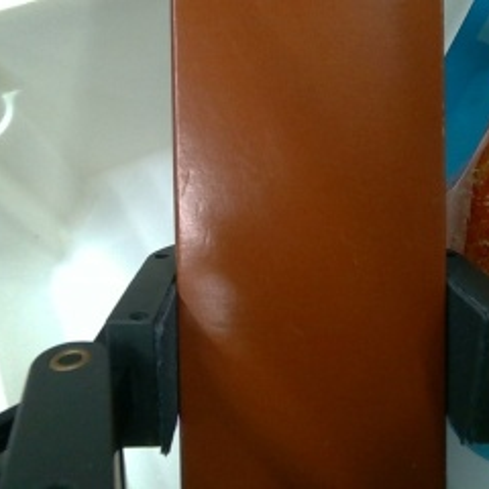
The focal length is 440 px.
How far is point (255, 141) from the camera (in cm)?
8.1
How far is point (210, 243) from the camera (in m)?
0.081
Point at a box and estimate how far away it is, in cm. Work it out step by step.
Position in the image: (310, 253)
Edges: (178, 244), (443, 244)
Apparent span = 443 - 178 = 265 px
True span ≈ 4.9 cm
Distance = focal length × true span / apparent span = 440 × 4.9 / 265 = 8.1 cm
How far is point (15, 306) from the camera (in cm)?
15.0
